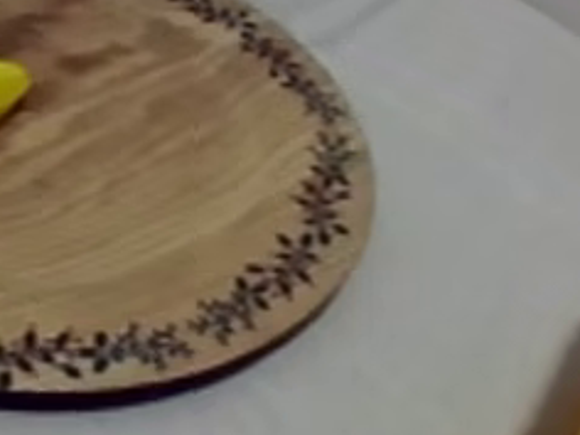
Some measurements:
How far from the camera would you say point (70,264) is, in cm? roughly 34cm
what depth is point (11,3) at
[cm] roughly 46cm
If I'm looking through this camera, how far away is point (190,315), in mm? roughly 334mm
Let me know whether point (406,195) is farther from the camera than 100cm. no
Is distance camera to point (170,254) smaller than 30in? yes
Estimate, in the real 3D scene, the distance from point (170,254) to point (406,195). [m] roughly 0.13m
